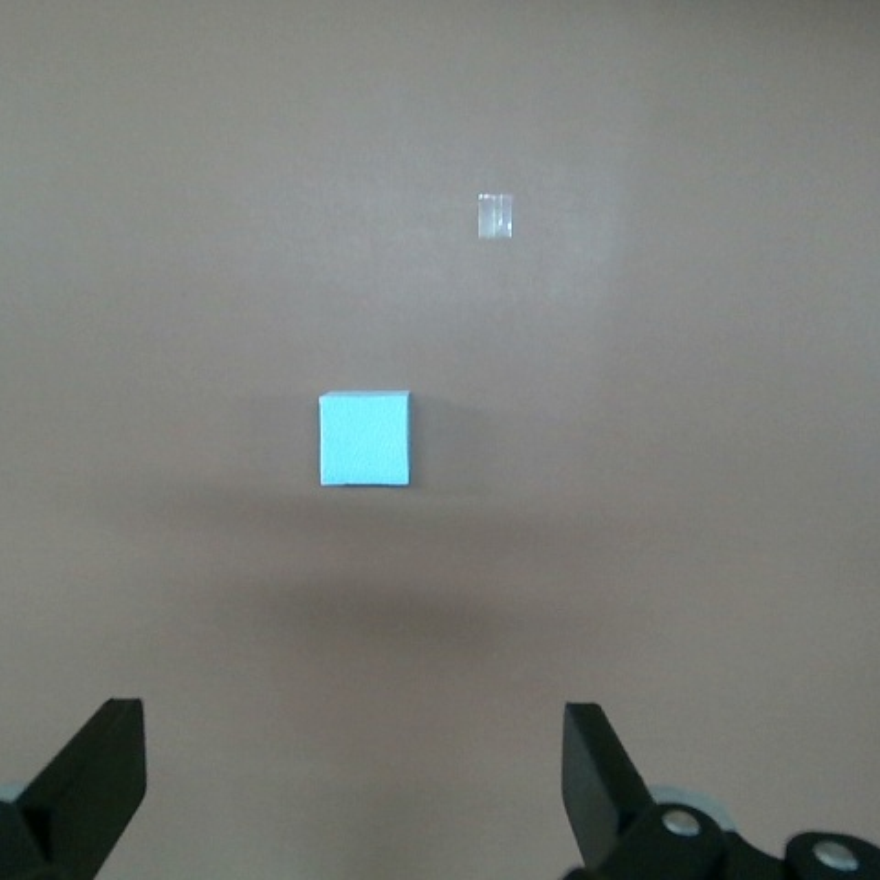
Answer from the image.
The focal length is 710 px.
1. Per the end effector's camera, does it need to go up or down to point at the blue block?
1. down 2. up
2.
2. How far away does the blue block sit from the point where this was shot?
1. 19.0 inches 2. 33.1 inches
1.
